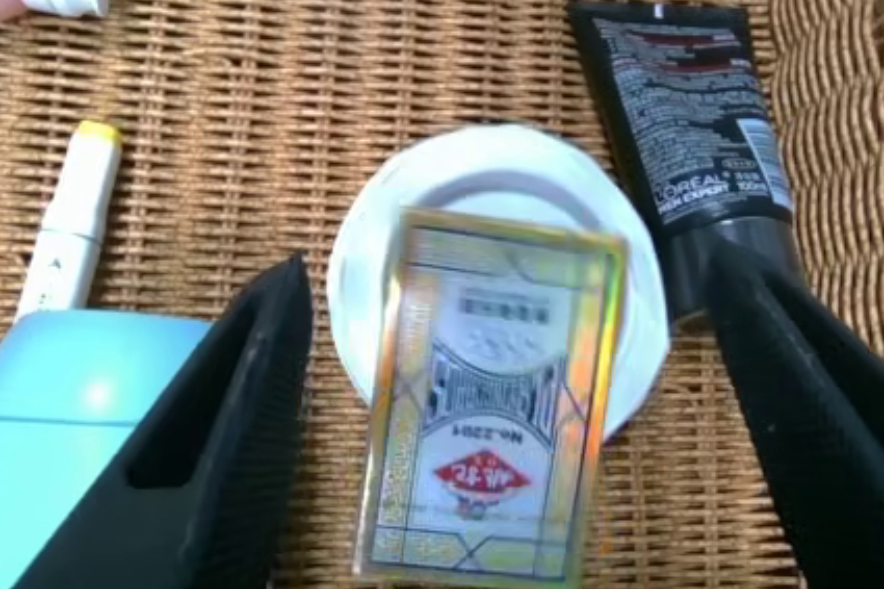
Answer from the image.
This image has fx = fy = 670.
distance camera the pen
In mm, please. Roughly is fine. Write numbers in words. one hundred ninety-nine millimetres
What's the gold-edged card box's width in mm? Roughly is fine. Write numbers in words. sixty-two millimetres
What does the gold-edged card box measure lengthwise in mm? Roughly is fine. Write numbers in words. ninety-five millimetres
Let me check the distance from the gold-edged card box @ (487, 411) to the pen @ (65, 213). In mm, please. Roughly is fine. Write numbers in words. one hundred thirty-eight millimetres
